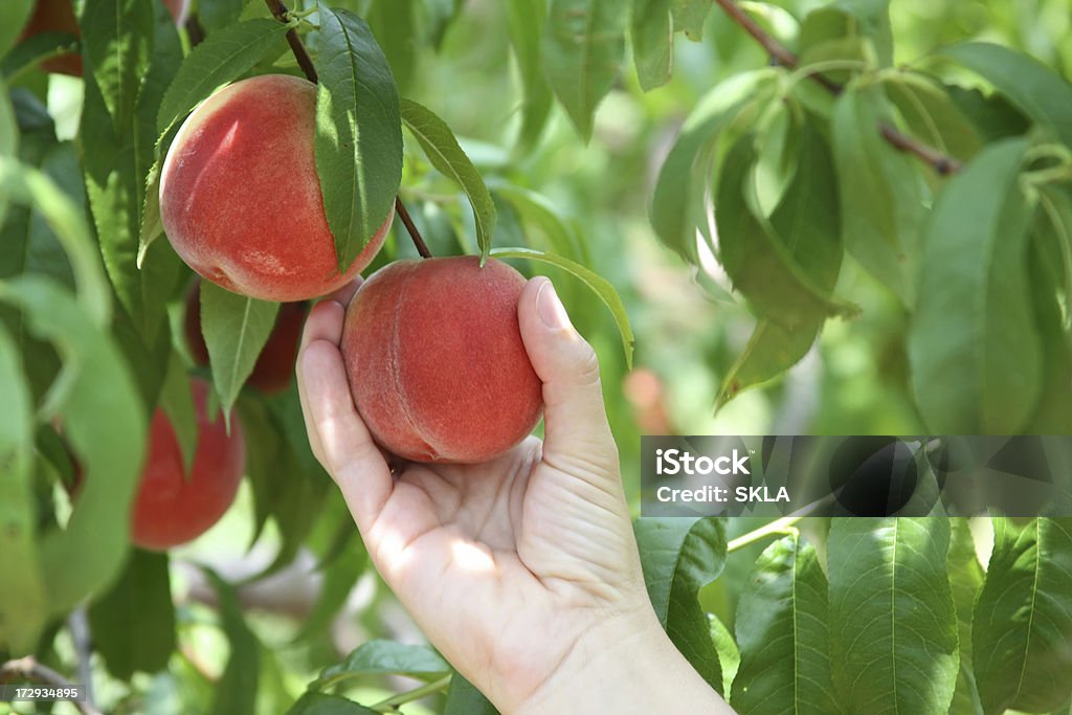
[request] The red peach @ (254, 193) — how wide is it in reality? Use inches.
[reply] The red peach @ (254, 193) has a width of 3.1 inches.
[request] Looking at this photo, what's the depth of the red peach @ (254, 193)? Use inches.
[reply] The image puts the red peach @ (254, 193) at a depth of 23.7 inches.
